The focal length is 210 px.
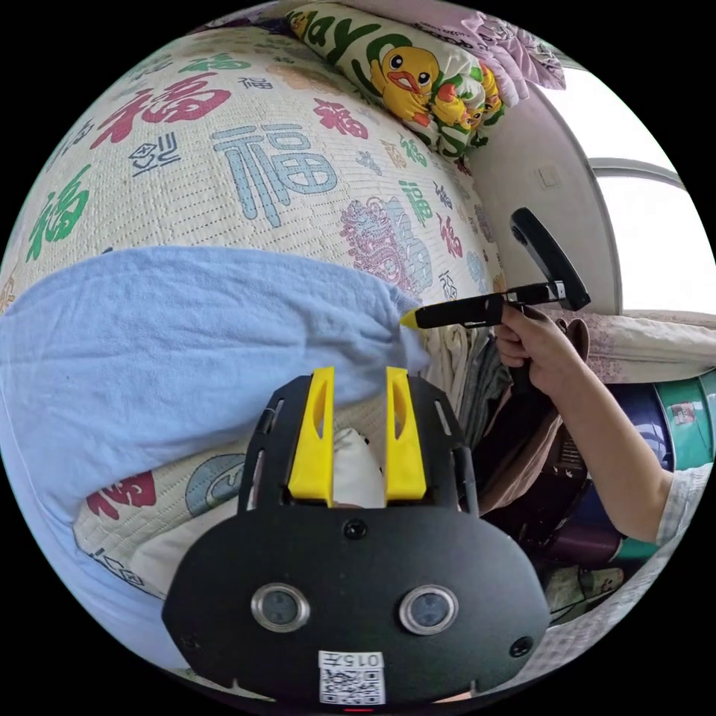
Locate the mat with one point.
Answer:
(247, 164)

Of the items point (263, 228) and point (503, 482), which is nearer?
point (263, 228)

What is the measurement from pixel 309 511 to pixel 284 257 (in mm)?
222

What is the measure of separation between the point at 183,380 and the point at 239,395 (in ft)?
0.168

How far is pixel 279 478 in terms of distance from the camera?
0.063 metres

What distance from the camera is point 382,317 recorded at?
0.263 metres

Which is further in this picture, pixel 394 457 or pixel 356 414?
pixel 356 414

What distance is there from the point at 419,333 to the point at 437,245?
0.837 ft

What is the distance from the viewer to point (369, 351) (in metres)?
0.254

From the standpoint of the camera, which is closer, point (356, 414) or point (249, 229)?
point (249, 229)

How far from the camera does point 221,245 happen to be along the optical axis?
0.518ft

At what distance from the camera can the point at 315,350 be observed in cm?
22.2

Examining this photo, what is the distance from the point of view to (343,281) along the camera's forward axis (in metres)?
0.232

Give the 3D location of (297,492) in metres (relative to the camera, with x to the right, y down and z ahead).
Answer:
(-0.021, 0.042, 0.061)

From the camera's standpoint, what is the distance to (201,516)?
134 millimetres

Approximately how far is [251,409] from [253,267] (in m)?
0.136

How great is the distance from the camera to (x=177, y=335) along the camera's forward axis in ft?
0.445

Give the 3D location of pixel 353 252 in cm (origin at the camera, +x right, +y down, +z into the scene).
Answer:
(-1.0, -15.1, 25.8)

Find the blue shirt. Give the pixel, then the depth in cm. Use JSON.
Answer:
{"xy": [186, 343], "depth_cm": 14.1}
